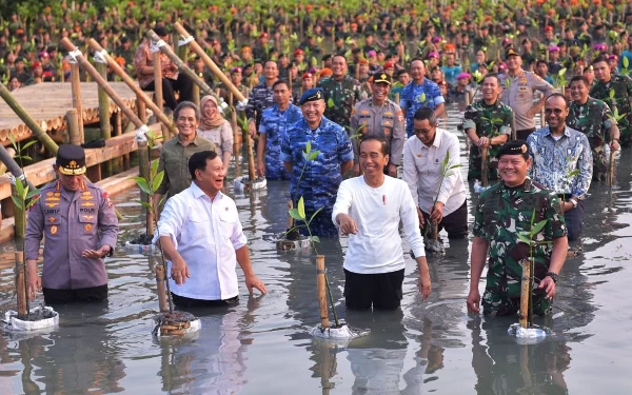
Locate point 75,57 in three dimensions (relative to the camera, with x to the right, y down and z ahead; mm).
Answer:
(-3200, -1862, 16250)

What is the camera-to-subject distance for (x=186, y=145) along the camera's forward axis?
11.4 meters

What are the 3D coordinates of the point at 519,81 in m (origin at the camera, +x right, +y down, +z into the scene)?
(2.73, -1.55, 16.39)

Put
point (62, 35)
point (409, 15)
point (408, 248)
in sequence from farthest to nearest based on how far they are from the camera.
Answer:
point (409, 15) > point (62, 35) > point (408, 248)

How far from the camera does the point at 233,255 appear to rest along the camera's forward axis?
9312 mm

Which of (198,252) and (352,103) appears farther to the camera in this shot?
(352,103)

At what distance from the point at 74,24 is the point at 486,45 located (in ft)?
44.3

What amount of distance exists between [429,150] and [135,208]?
4917 mm

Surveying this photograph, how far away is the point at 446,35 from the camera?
4331 cm

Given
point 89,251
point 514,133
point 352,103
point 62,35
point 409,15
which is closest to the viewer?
point 89,251

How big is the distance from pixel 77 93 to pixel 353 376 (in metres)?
10.4

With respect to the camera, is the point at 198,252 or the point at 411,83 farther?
the point at 411,83

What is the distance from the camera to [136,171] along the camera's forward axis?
58.4 feet

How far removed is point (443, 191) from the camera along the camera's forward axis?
37.6ft

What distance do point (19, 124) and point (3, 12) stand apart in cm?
2480

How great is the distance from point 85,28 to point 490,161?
27.1 m

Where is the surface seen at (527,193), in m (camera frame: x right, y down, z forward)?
(1.49, -0.03, 8.65)

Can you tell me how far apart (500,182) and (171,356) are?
8.74 feet

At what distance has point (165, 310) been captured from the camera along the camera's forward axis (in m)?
8.90

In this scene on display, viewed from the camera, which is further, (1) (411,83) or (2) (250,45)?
(2) (250,45)

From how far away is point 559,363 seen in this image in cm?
810

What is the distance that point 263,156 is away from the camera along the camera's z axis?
16.3m

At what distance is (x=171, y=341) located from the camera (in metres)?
8.75
